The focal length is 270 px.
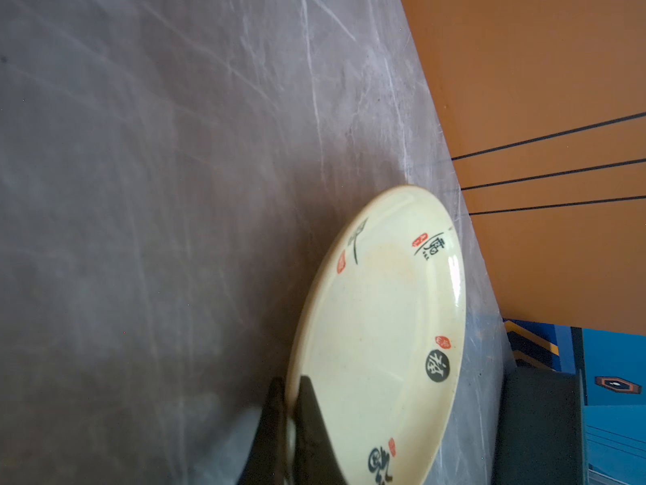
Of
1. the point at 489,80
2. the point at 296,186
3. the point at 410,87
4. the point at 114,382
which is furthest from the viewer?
the point at 489,80

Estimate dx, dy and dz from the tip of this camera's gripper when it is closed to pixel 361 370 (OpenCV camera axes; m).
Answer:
(0.030, 0.009, 0.043)

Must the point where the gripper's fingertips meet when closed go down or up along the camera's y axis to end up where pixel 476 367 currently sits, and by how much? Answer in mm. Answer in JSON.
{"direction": "down", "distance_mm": 74}

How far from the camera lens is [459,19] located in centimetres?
21.1

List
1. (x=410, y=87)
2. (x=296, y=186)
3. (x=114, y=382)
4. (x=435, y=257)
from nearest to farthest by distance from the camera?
1. (x=114, y=382)
2. (x=296, y=186)
3. (x=435, y=257)
4. (x=410, y=87)

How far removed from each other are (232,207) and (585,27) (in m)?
0.253

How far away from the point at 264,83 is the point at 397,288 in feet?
0.386

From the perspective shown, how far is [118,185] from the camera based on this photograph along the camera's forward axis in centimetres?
6.5

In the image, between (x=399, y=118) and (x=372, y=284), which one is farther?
(x=399, y=118)

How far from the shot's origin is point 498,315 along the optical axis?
0.404m

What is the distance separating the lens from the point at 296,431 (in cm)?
7.0

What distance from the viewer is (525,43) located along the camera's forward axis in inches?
8.24

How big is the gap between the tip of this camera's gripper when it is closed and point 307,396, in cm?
1.7

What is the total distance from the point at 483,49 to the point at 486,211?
0.158m

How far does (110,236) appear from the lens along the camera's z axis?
0.209ft

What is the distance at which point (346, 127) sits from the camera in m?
0.144

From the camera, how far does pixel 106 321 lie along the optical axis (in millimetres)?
63

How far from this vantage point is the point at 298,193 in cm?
11.6

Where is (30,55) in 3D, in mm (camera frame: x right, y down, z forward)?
(-66, -39, 53)

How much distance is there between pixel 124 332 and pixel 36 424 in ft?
0.074

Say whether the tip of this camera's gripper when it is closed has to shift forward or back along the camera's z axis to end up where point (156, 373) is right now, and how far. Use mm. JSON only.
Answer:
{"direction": "back", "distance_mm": 23}

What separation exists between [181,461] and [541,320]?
0.481 m

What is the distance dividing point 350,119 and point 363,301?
0.294 feet

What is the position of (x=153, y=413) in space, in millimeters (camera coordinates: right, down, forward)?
(-47, 44, 70)

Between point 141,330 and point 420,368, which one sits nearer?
point 141,330

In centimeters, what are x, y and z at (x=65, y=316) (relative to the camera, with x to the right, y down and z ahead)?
(-6.0, 1.6, 5.6)

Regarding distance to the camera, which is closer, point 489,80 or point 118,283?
point 118,283
